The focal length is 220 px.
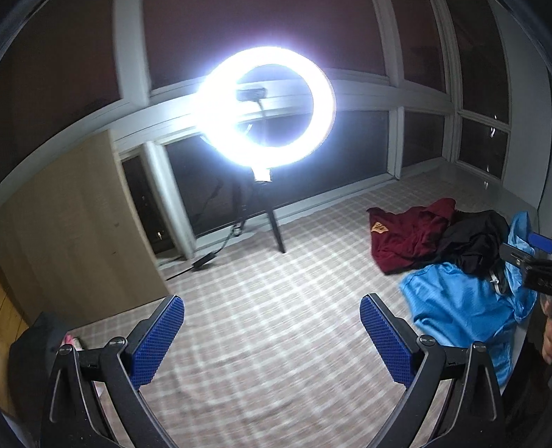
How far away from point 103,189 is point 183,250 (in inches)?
10.96

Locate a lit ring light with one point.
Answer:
(268, 107)

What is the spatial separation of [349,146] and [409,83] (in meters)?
0.46

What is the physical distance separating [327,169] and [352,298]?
1.554ft

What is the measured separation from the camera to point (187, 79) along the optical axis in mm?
397

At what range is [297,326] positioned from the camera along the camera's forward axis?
35.6cm

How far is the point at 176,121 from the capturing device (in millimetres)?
392

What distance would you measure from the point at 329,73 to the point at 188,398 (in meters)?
0.84

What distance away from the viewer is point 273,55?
31.9 centimetres

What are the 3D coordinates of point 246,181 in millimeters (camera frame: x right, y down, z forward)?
(-86, -123, 610)

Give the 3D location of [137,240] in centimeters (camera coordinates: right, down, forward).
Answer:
(-31.4, 3.4, 41.4)

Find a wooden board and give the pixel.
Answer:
(76, 233)

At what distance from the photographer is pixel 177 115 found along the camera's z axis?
0.39 meters

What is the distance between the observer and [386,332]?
0.07m

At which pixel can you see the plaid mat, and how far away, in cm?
[276,310], 39.1 cm

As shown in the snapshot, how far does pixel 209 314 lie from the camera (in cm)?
39.8

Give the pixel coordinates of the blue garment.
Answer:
(458, 307)

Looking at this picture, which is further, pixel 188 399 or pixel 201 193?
pixel 201 193

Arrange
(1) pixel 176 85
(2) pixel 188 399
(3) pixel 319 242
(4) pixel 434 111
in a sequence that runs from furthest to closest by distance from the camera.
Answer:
(4) pixel 434 111
(3) pixel 319 242
(1) pixel 176 85
(2) pixel 188 399

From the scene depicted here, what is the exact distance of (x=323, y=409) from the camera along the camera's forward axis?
220mm

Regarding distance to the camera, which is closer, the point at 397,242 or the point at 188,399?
the point at 188,399
